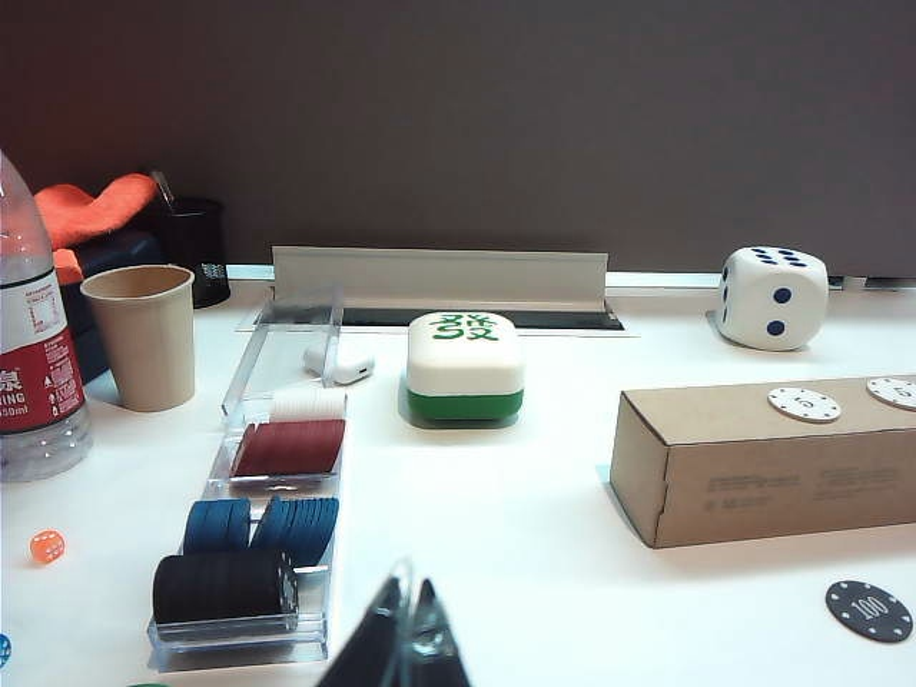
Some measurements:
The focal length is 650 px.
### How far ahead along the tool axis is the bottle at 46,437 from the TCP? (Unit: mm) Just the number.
256

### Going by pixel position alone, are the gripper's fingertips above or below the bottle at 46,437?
below

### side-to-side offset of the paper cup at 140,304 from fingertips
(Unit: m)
left by 0.220

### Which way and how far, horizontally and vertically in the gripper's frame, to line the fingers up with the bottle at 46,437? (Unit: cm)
left by 25.3, down by 16.4

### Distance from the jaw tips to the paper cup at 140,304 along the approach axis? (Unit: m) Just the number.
0.339

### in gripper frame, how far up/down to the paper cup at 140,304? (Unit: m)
down by 0.113

